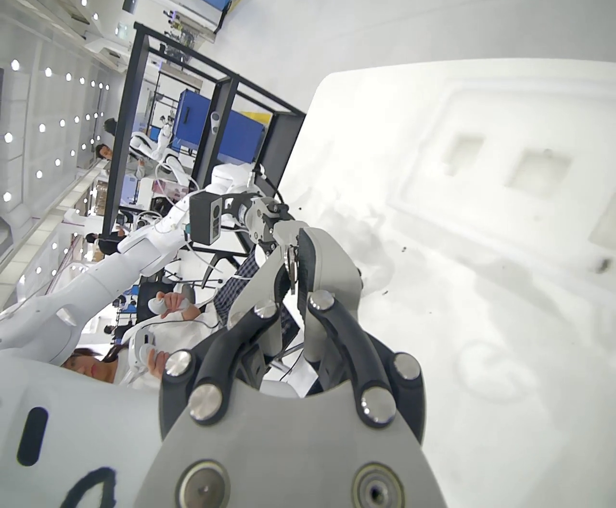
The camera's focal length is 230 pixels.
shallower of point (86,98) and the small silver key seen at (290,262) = the small silver key seen at (290,262)
